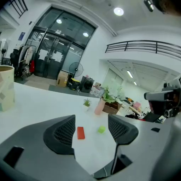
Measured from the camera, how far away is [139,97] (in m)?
4.530

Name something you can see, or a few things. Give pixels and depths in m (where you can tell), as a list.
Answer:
- pink vase (99, 107): 0.397 m
- red block (80, 133): 0.207 m
- green block (101, 129): 0.249 m
- small plant (87, 102): 0.399 m
- white table (41, 102)

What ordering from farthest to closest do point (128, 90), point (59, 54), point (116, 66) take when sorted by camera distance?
1. point (128, 90)
2. point (116, 66)
3. point (59, 54)

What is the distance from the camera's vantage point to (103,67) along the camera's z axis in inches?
152.10

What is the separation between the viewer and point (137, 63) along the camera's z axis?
6.394 feet

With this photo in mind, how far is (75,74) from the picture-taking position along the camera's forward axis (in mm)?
3085

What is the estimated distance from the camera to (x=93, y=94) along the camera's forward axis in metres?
3.364

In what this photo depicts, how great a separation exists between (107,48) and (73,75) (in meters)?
3.095

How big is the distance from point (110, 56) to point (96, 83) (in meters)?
2.126

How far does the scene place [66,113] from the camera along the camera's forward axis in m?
0.303

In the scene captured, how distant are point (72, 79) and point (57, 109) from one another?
248.1 centimetres

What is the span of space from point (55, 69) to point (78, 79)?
151.5 centimetres

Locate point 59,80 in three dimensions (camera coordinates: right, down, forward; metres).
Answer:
(-1.480, -0.455, 2.310)

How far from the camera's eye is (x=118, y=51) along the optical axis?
2.408 meters

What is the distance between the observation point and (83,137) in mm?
191

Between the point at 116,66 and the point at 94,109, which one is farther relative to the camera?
the point at 116,66

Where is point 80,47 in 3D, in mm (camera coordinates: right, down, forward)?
(-672, -2662, 2783)

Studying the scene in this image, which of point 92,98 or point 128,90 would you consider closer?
point 92,98
